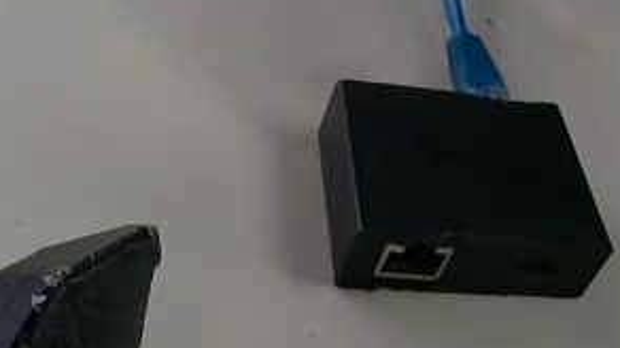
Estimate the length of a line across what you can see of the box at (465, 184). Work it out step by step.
Actual span ≈ 4.4 cm
Edges: (461, 292), (470, 94)
Span in pixels = sqrt((470 - 461)^2 + (292 - 94)^2) = 198 px
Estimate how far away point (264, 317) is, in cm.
15.7
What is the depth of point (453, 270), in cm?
16.8
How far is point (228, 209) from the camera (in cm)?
17.1
